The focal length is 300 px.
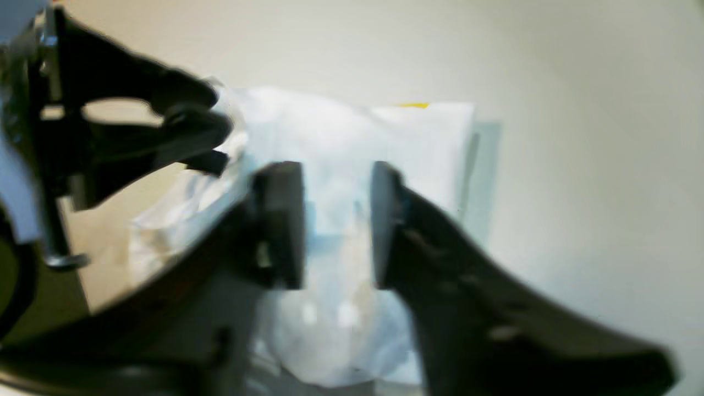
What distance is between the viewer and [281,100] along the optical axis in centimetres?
28.9

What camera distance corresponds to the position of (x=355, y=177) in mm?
259

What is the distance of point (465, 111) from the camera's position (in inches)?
9.91

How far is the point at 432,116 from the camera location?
0.257m

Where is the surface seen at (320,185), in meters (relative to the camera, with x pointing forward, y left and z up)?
(0.261, 0.028, 0.011)

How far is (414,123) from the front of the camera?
0.260 meters

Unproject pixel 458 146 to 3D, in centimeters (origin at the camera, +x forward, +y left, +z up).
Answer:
(24.6, -8.6, 4.3)

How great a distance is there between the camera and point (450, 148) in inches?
9.73

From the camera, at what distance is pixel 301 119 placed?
0.917 feet

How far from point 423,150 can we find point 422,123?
25 millimetres

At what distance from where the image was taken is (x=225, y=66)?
338mm

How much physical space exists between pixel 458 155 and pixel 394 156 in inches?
2.07
